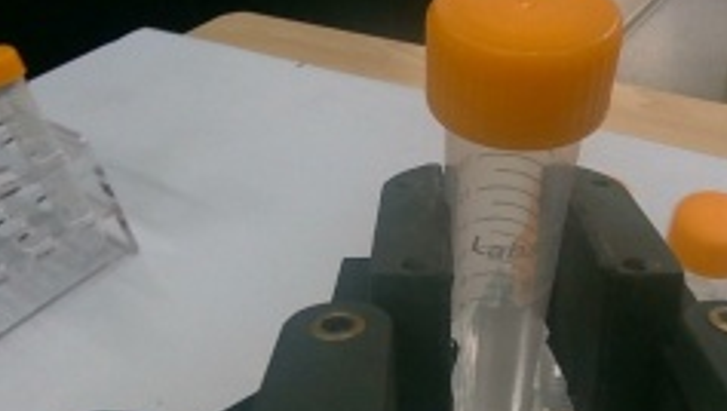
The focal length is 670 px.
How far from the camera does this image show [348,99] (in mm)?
497

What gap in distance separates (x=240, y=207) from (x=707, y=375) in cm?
36.1

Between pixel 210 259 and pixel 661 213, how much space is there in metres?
0.245

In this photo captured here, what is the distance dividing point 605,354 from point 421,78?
1.616 ft

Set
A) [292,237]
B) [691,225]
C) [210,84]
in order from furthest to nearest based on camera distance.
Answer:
1. [210,84]
2. [292,237]
3. [691,225]

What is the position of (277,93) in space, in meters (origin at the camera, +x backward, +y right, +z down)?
(-0.521, -0.063, -0.084)

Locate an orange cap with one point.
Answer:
(526, 62)

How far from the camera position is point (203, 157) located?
45.9 centimetres

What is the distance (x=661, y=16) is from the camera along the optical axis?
2158mm

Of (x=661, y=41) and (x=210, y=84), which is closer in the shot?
(x=210, y=84)

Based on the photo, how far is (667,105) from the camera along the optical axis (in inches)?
18.33

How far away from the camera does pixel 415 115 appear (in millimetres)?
466

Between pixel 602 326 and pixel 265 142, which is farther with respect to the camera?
pixel 265 142

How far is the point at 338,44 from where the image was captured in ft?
2.065

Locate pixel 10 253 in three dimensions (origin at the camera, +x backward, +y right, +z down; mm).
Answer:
(-343, -167, 23)

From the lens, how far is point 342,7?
147.0 cm

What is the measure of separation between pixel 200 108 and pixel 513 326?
45.7cm

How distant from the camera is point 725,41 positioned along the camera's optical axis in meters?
1.950
